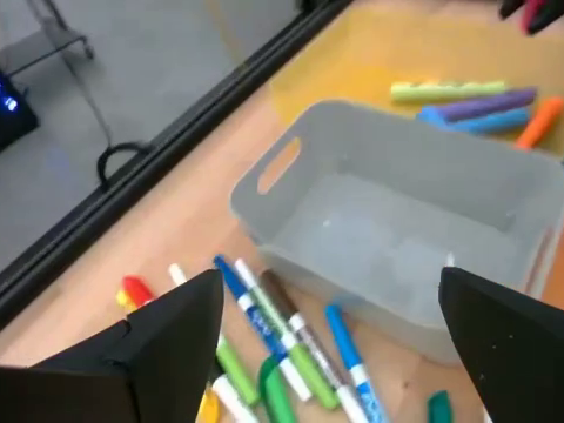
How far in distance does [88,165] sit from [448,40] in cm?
180.5

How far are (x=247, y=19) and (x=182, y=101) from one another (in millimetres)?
896

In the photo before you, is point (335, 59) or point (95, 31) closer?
point (335, 59)

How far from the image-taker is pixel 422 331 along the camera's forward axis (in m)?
0.214

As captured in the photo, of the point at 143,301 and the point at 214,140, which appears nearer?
the point at 143,301

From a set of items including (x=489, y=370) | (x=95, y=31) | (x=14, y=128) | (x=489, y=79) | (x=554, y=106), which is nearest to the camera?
(x=489, y=370)

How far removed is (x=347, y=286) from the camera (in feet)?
0.760

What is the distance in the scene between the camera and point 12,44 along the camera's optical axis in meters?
2.581

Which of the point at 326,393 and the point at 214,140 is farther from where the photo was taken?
the point at 214,140

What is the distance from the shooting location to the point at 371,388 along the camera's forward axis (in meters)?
0.236

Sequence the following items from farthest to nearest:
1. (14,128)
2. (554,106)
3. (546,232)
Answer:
(14,128)
(554,106)
(546,232)

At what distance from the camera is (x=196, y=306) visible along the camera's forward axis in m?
0.086

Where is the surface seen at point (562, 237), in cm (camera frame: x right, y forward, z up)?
(21.6, 28.3, -2.0)

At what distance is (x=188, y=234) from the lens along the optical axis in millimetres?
348

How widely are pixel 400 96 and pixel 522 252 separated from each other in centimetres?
21.7

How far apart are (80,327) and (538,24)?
0.390 meters

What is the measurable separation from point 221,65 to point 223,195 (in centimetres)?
204.0

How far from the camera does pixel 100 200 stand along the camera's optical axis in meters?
0.368

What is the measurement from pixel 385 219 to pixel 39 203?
1.829 meters

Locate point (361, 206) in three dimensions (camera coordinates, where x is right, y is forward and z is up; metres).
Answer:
(0.070, 0.332, 0.005)

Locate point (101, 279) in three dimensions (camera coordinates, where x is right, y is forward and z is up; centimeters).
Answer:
(-15.6, 33.3, -5.9)

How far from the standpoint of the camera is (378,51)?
0.449 m

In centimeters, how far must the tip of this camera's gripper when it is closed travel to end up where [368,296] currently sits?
12.6

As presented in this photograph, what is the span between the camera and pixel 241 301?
0.292 m

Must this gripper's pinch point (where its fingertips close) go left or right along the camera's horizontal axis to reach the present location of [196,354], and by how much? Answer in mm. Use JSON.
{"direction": "left", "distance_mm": 33}

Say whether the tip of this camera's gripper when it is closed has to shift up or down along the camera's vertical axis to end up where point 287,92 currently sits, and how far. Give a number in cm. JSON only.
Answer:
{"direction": "up", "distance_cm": 14.1}

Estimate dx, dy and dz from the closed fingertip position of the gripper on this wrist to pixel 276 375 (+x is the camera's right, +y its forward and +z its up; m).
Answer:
(-0.017, 0.141, -0.088)
